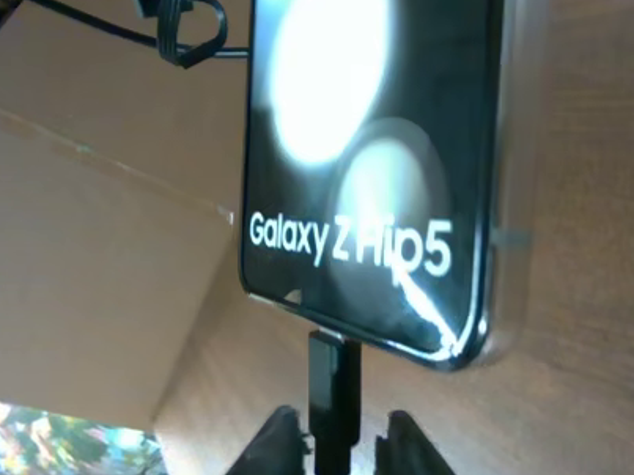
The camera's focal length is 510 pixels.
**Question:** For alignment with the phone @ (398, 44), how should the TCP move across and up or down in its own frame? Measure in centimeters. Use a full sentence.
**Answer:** The gripper should go 0.8 cm to the right and 6.7 cm up.

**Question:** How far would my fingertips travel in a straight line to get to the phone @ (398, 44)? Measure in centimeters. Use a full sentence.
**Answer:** The phone sits 6.8 cm from the gripper's fingertips.

